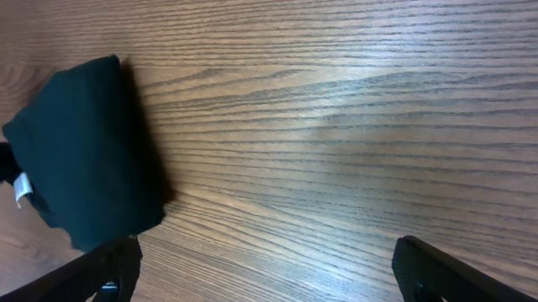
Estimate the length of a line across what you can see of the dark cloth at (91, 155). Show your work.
Real span: about 13.0 cm
Edge pixels: (30, 179), (140, 136)
Span in pixels = sqrt((140 - 30)^2 + (179 - 136)^2) = 118 px
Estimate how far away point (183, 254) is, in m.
0.306
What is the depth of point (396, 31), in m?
0.184
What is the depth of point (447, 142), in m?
0.184
